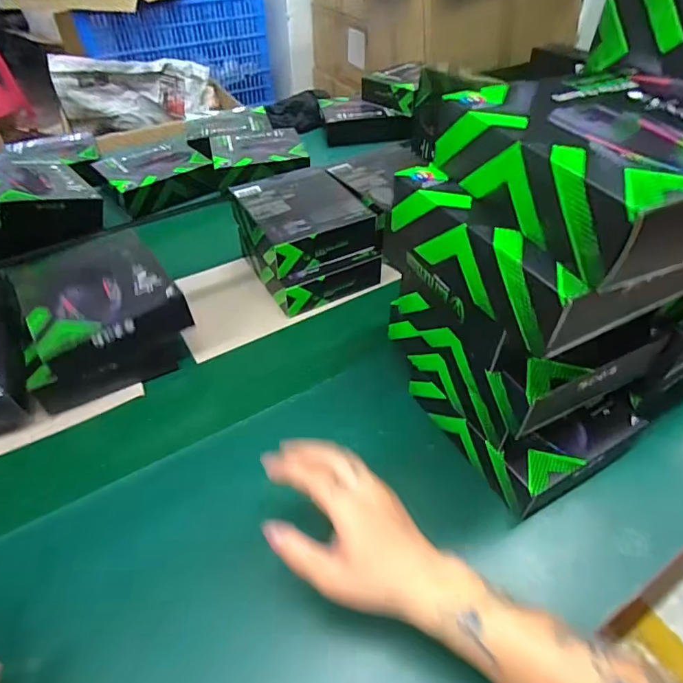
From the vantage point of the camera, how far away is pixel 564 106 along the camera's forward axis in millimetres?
329

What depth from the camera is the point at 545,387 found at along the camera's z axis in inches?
14.06

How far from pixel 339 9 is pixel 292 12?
0.676 feet

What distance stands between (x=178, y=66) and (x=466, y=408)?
1.557 metres

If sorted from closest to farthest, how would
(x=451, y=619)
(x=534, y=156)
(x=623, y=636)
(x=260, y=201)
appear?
(x=534, y=156) < (x=451, y=619) < (x=260, y=201) < (x=623, y=636)

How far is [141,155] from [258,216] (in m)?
0.405

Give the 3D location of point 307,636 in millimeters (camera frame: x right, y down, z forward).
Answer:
(-37, 318, 492)

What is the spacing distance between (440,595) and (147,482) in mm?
305

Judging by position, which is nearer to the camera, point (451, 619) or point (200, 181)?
point (451, 619)

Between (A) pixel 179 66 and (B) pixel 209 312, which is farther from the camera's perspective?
(A) pixel 179 66

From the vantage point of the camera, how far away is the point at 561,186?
272 mm

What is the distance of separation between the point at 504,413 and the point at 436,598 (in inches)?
6.00

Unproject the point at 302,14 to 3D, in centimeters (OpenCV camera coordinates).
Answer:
(-13.9, -116.3, 163.8)

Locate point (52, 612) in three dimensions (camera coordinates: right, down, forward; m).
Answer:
(-0.245, 0.230, 0.382)

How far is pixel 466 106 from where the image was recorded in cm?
33.2

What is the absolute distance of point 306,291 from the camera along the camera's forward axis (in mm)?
634

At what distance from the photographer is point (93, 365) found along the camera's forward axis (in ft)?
1.721

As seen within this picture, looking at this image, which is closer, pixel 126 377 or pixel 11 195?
pixel 126 377

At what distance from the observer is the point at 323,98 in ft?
3.638

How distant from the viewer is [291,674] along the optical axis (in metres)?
0.472

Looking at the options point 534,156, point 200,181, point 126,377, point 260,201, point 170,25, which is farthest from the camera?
point 170,25

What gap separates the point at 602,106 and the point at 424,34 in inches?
40.82

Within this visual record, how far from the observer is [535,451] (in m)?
0.439
